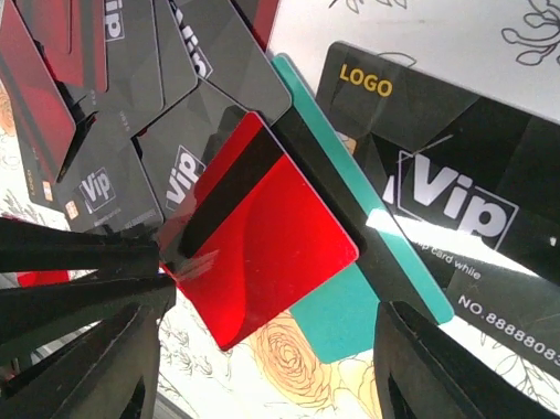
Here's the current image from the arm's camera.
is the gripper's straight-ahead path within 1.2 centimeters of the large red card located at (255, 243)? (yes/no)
No
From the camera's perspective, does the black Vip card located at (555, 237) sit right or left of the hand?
Right
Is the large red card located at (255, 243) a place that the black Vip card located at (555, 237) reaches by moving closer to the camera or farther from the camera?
Farther
